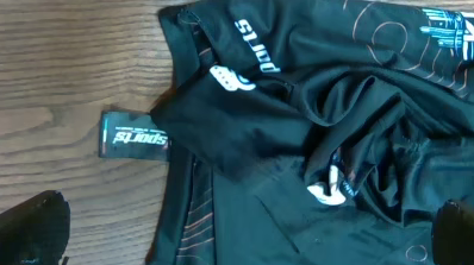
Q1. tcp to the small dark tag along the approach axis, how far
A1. 5.2 inches

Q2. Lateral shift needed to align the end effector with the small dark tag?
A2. left 2.9 inches

